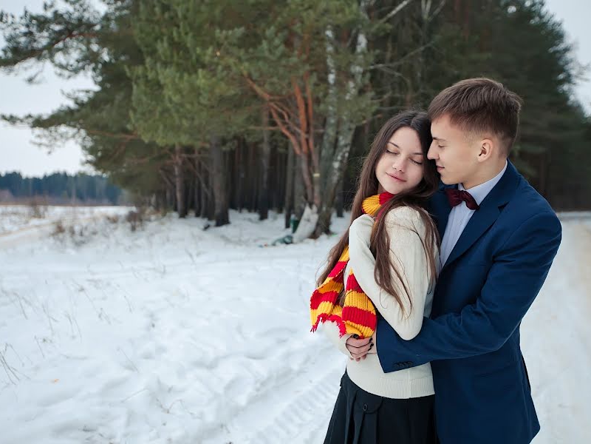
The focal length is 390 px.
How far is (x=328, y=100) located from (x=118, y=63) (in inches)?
286

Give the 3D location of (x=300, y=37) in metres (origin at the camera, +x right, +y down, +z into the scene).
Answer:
(0.11, -4.25, 9.10)

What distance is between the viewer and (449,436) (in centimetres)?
145

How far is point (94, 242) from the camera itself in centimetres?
1157

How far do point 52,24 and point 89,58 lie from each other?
124cm

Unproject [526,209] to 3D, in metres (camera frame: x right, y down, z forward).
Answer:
(0.76, -0.04, 1.28)

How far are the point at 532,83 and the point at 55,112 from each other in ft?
72.1

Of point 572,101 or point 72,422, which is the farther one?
point 572,101

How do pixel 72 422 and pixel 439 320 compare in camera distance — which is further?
pixel 72 422

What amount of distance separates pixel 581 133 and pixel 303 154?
20320 millimetres

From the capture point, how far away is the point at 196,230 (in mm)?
12732

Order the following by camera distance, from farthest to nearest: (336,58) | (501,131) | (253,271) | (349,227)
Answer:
1. (336,58)
2. (253,271)
3. (349,227)
4. (501,131)

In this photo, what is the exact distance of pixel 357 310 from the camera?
4.73 ft

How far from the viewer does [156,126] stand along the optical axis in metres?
9.91

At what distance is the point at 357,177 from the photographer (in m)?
2.08

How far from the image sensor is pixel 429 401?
1.55 m

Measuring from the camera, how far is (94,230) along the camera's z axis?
43.2ft

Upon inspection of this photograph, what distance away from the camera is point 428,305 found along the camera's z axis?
5.03ft

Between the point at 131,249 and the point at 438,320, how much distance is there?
34.9 ft

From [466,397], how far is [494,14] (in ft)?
74.0

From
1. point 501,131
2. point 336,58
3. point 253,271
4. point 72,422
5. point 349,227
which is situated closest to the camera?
point 501,131

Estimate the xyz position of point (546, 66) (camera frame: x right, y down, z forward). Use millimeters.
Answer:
(14636, -9073, 22705)

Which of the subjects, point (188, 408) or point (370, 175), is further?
point (188, 408)
